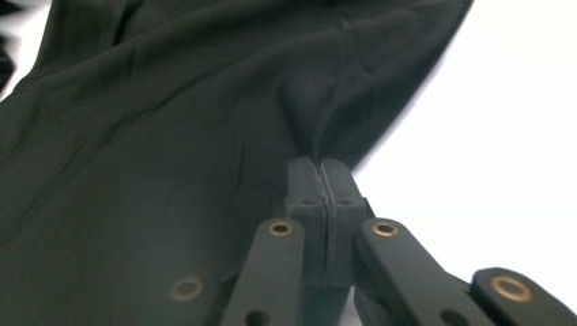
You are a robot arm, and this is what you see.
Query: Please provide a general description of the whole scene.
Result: A robotic gripper with its two fingers closed together extends from the bottom of the view. Its tips meet a dark, wrinkled expanse of material that fills much of the left and upper portions of the scene. A bright white area lies to the right.
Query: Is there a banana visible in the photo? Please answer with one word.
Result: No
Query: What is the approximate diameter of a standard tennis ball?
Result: A standard tennis ball is approximately 6.7 centimetres in diameter.
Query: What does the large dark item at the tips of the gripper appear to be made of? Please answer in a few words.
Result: Soft woven fabric
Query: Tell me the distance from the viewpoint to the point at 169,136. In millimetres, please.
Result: about 143 mm
